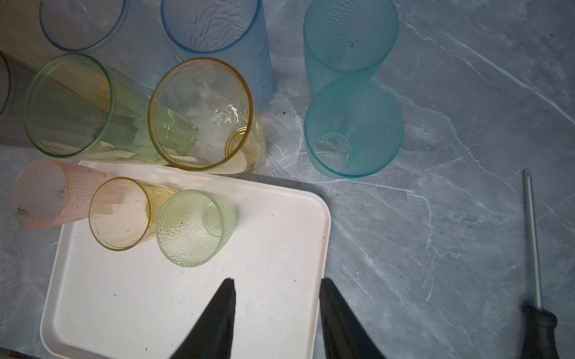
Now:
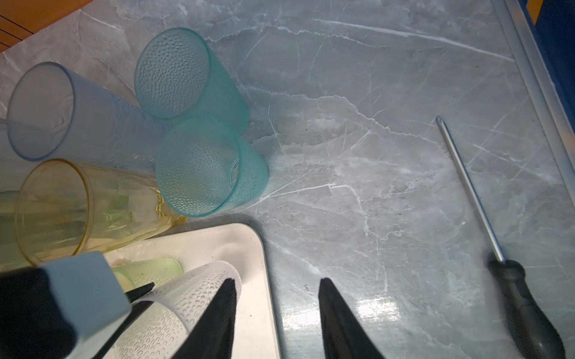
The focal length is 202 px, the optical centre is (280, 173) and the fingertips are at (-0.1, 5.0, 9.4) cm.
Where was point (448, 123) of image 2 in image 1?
[532, 178]
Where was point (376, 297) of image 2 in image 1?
[417, 303]
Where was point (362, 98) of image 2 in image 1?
[464, 126]
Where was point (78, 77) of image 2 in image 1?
out of view
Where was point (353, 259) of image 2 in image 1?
[408, 263]
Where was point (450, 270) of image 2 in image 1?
[489, 301]
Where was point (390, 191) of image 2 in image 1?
[461, 217]
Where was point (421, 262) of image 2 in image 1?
[466, 286]
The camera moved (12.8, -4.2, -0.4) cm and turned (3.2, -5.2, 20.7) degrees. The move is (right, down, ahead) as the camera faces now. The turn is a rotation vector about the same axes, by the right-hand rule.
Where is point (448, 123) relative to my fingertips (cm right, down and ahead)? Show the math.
Match in image 1: (532, 178)
Lens distortion: small
With the camera's turn undone = (532, 178) rotated by (-3.2, 5.2, -20.7) degrees = (567, 87)
Parallax in x = 567 - 448 = 119 px
Pixels from centre = 567 - 280 = 287 px
Depth = (focal length * move right - pixels from centre * move ahead) / parallax = (202 * 12.8 - 287 * (-0.4)) / 119 = (2585.6 - (-114.8)) / 119 = 2700.4 / 119 = 22.7 cm
Right of the camera ≈ 18.9 cm
Down from the camera ≈ -5.3 cm
Offset = (right, down, depth) - fingertips = (18.9, -5.3, 22.7) - (-0.1, 5.0, 9.4) = (19.0, -10.3, 13.3) cm
If I closed now, would that point be between the fingertips? no
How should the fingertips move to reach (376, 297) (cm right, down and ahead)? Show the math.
Match in image 1: (417, 303)
Lens distortion: small
With the camera's turn undone = (417, 303) rotated by (-3.2, 5.2, -20.7) degrees = (496, 263)
Parallax in x = 496 - 376 = 120 px
Pixels from centre = 496 - 280 = 216 px
Depth = (focal length * move right - pixels from centre * move ahead) / parallax = (202 * 12.8 - 216 * (-0.4)) / 120 = (2585.6 - (-86.4)) / 120 = 2672 / 120 = 22.3 cm
Right of the camera ≈ 10.6 cm
Down from the camera ≈ 12.9 cm
Offset = (right, down, depth) - fingertips = (10.6, 12.9, 22.3) - (-0.1, 5.0, 9.4) = (10.7, 7.9, 12.9) cm
If I closed now, would that point be between the fingertips? no
